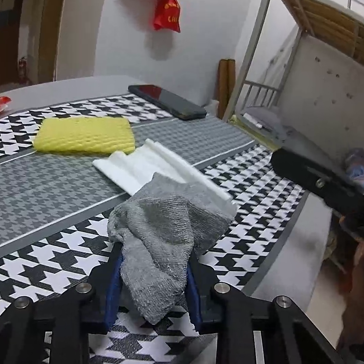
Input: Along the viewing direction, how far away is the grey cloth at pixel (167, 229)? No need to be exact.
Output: about 106 mm
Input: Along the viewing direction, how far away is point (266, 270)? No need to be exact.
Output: about 159 mm
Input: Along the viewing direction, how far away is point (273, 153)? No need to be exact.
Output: about 130 mm
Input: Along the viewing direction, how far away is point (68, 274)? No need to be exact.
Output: about 109 mm
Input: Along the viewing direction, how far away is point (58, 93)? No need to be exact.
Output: about 325 mm
